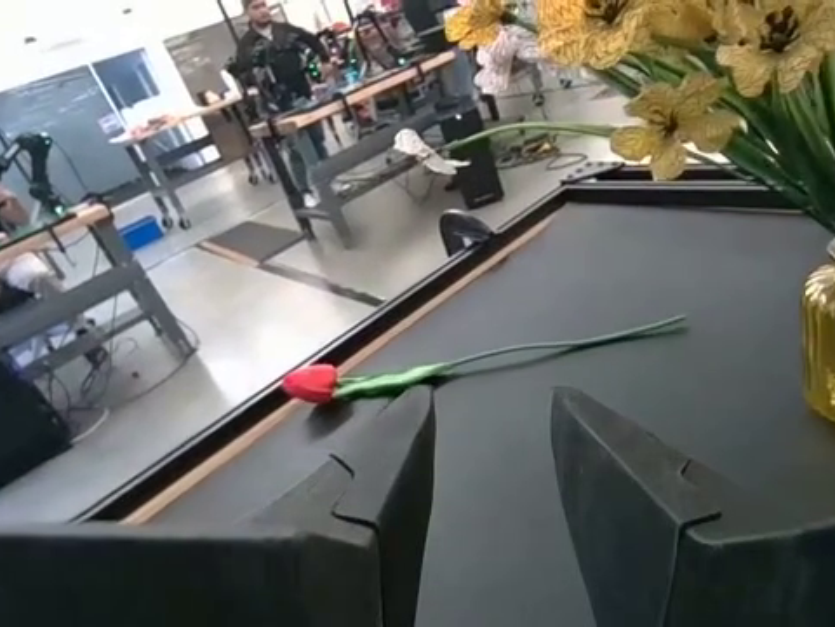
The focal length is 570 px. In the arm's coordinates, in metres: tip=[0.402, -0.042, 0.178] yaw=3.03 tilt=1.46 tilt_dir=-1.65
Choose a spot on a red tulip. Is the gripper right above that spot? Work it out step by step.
Red tulip: pixel (310, 384)
Where the gripper would land: below the picture
Offset right in the picture ~ -0.182 m
Offset up in the picture ~ 0.320 m
Picture right, in the arm's axes = (cos(yaw), sin(yaw)) = (cos(3.03), sin(3.03)) = (-0.994, 0.111)
Picture up, in the arm's axes = (-sin(yaw), cos(yaw)) = (-0.111, -0.994)
Move = offset right * picture right + offset up * picture up = -0.182 * (-0.994, 0.111) + 0.320 * (-0.111, -0.994) = (0.145, -0.338) m
Goal = tip + move = (0.402, -0.042) + (0.145, -0.338) = (0.547, -0.380) m
Length of the move = sqrt(0.145**2 + (-0.338)**2) = 0.368 m
Lined up (within 0.02 m)? 0.368 >= 0.02, so no
